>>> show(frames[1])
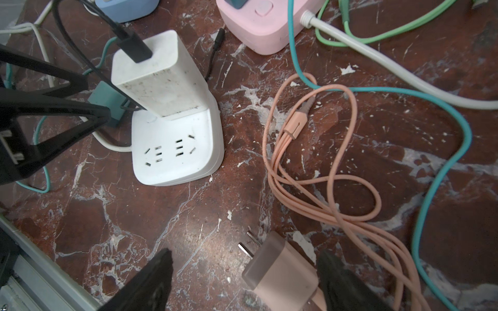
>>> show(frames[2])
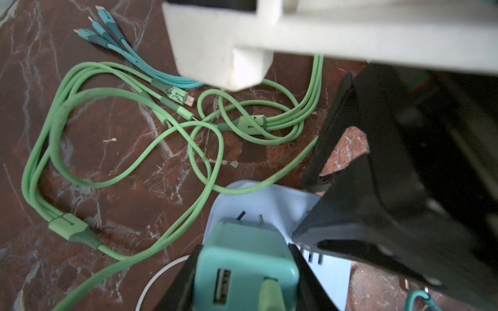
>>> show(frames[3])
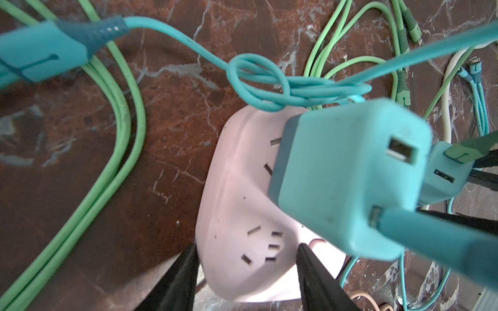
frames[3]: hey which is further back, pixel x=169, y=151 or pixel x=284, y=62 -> Pixel x=284, y=62.
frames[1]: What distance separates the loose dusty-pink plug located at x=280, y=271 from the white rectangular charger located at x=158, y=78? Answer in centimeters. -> Approx. 16.1 cm.
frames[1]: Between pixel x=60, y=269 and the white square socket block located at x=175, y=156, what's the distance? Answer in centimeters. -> Approx. 23.4 cm.
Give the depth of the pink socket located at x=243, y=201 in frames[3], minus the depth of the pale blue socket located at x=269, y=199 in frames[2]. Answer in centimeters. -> -3.4 cm.
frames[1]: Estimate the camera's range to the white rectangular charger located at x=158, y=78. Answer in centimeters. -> Approx. 12.6 cm.
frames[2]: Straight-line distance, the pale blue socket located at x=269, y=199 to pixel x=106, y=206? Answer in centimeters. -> Approx. 14.2 cm.
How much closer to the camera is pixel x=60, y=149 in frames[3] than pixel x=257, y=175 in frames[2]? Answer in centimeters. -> 7.2 cm.
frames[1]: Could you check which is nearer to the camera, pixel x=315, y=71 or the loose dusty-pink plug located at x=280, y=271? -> The loose dusty-pink plug located at x=280, y=271.
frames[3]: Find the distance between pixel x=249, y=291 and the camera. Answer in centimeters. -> Approx. 8.6 cm.
